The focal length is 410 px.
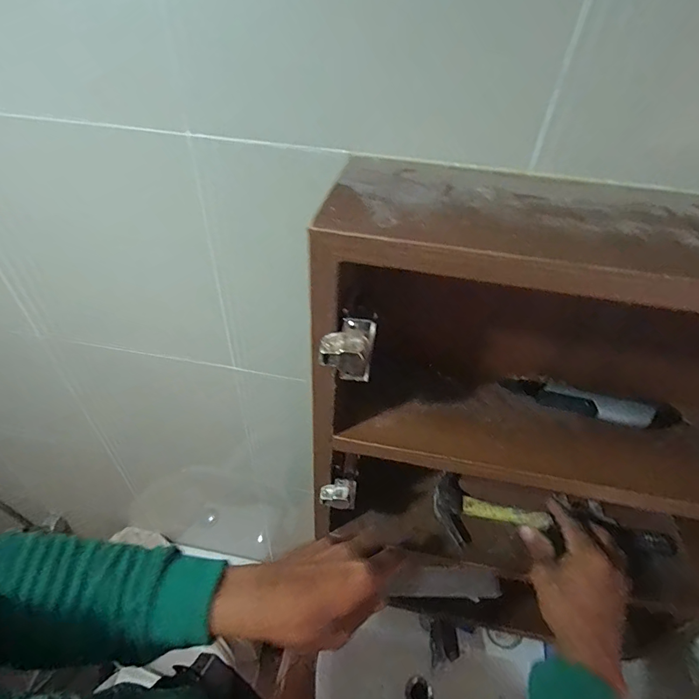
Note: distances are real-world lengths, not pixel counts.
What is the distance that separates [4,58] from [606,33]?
658 millimetres

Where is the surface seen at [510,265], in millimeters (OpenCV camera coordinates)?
(93, -49, 236)

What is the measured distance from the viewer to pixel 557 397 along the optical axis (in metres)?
0.415

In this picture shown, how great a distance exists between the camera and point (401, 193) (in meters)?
0.292

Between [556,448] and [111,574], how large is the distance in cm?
39.9

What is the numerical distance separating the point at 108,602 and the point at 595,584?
0.424 meters

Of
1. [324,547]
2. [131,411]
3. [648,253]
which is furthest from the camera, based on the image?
[131,411]

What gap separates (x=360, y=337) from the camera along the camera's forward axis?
30.5cm

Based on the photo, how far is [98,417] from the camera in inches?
41.94

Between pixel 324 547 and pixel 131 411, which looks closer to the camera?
pixel 324 547

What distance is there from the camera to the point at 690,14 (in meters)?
0.509

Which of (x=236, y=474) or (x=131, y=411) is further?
(x=236, y=474)

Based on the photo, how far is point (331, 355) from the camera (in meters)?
0.303

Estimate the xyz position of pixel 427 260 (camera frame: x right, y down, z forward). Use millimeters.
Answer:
(47, -54, 247)

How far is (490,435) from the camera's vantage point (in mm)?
402

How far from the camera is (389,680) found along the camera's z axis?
0.925 meters

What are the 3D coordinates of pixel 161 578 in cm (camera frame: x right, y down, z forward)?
(-14.8, 18.0, 32.3)

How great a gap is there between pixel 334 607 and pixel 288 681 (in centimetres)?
76.3

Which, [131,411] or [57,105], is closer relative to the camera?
[57,105]

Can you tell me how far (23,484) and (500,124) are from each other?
1.316m

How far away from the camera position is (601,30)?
20.70 inches

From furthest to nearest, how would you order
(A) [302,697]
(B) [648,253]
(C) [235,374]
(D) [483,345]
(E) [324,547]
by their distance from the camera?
(C) [235,374]
(A) [302,697]
(D) [483,345]
(E) [324,547]
(B) [648,253]

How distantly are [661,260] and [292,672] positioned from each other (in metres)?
1.050
